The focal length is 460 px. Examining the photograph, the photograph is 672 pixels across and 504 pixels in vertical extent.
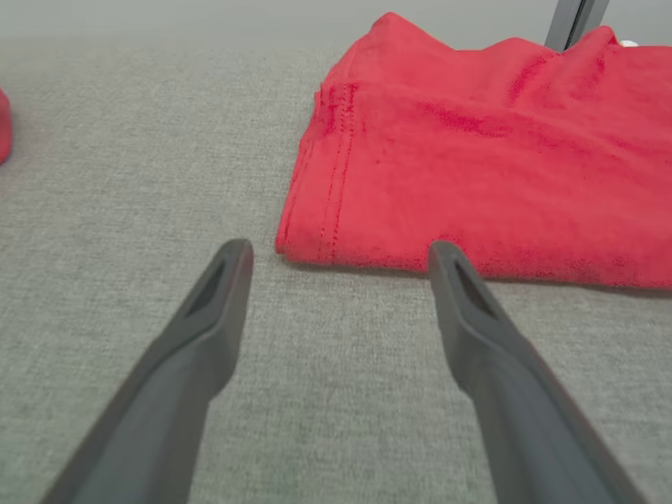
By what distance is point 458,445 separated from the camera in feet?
0.421

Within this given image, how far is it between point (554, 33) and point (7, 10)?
797 mm

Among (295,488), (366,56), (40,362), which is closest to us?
(295,488)

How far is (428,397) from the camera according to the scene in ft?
0.450

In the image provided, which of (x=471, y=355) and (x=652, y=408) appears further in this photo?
(x=652, y=408)

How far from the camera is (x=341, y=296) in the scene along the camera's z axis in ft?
0.529

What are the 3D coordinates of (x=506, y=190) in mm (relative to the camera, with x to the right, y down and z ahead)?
(68, -25, 180)

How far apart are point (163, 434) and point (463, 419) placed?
0.091m

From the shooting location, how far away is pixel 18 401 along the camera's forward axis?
0.138m

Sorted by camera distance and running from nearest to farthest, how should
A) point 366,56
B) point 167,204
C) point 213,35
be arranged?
point 167,204 < point 366,56 < point 213,35

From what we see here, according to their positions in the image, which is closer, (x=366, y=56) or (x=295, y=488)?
(x=295, y=488)

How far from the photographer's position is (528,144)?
0.662ft

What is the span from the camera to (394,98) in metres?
0.209

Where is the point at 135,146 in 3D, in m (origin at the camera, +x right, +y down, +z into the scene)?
(-0.099, -0.053, 0.227)

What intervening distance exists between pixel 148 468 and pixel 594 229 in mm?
156

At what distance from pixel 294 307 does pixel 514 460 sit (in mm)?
104

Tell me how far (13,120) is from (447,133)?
0.232 metres

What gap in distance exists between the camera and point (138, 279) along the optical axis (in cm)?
16.7

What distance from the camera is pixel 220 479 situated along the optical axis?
12.4cm

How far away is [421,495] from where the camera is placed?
0.121 metres

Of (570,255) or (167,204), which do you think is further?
(167,204)

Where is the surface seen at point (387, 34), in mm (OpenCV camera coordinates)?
(33, -138, 281)

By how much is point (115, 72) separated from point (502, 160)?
0.824 feet
